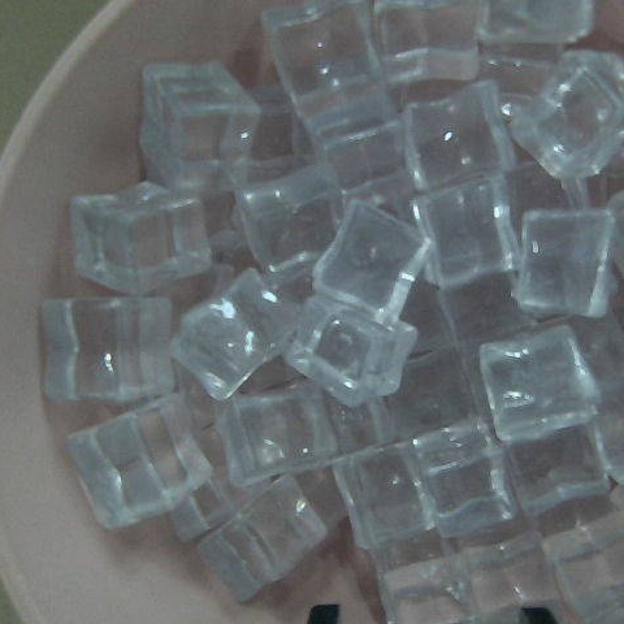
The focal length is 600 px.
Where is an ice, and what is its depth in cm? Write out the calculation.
Location: (105, 343)
Opposite edges: (106, 298), (109, 401)
Size in the image = sqrt((109 - 106)**2 + (401 - 298)**2) = 103 px
True size ~ 2.4 cm
Depth = focal length * true size / size in the image = 600 * 2.4 / 103 = 14.0 cm
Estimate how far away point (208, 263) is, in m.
0.151
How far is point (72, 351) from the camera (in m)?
0.136
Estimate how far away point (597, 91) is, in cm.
14.1
